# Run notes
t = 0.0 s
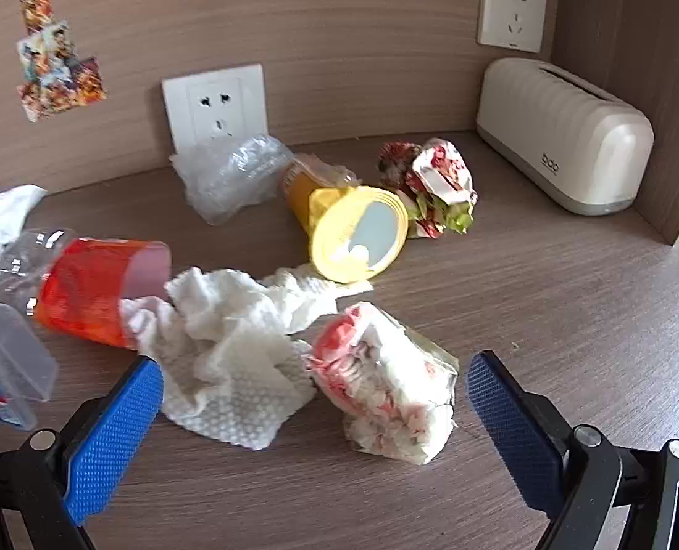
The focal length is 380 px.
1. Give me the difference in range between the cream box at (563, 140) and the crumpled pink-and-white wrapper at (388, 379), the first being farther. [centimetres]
Around 12.3 cm
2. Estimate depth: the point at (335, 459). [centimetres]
Around 14.4 cm
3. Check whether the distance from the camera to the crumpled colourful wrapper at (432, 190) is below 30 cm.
Yes
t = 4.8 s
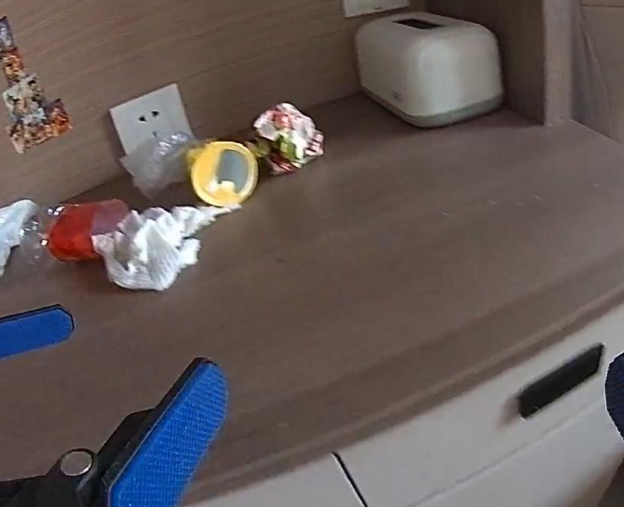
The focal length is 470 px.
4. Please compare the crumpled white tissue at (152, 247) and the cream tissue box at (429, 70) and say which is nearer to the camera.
The crumpled white tissue
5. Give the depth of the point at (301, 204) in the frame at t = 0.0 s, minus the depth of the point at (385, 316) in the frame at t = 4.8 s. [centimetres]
-5.0 cm
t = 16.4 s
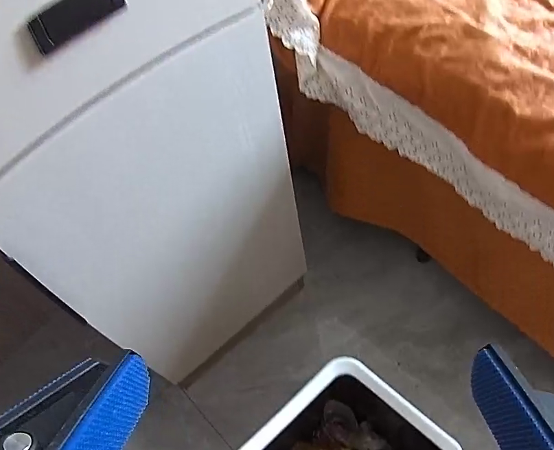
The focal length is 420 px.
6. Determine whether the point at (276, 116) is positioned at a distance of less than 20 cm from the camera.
No
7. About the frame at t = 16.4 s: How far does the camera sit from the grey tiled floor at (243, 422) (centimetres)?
Around 72.7 cm
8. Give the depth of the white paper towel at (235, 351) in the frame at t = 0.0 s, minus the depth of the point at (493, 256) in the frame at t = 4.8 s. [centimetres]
-13.4 cm
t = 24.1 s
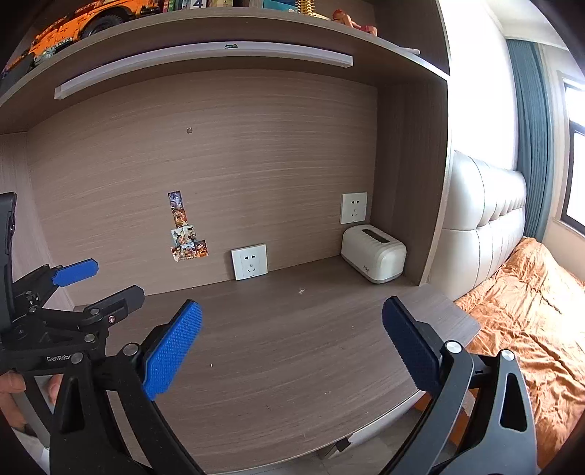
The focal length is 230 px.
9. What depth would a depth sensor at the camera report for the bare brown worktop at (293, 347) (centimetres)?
Around 36.4 cm
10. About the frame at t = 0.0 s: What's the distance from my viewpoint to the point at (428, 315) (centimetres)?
Around 20.1 cm
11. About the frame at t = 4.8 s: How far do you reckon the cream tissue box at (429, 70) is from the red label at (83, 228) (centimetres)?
Around 33.9 cm
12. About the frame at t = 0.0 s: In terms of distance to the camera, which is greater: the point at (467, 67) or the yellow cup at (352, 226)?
The point at (467, 67)
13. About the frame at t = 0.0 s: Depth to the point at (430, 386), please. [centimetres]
Around 12.9 cm
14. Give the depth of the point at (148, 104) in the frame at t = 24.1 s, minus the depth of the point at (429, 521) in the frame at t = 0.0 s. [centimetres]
19.2 cm
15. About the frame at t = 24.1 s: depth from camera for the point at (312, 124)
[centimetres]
Around 46.7 cm
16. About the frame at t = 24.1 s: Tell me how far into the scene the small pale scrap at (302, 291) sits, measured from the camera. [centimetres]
Around 51.0 cm
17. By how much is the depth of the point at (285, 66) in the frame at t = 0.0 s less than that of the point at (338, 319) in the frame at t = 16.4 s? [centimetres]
53.2 cm
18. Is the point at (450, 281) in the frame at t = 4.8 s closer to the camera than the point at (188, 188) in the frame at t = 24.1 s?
Yes
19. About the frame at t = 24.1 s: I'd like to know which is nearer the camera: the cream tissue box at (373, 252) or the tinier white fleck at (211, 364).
The tinier white fleck
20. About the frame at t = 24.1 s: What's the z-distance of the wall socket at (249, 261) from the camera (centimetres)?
Around 54.0 cm
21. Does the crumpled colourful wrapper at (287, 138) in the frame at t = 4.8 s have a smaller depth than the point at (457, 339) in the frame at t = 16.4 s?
Yes
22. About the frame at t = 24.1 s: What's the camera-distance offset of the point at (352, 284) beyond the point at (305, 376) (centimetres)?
Around 21.8 cm
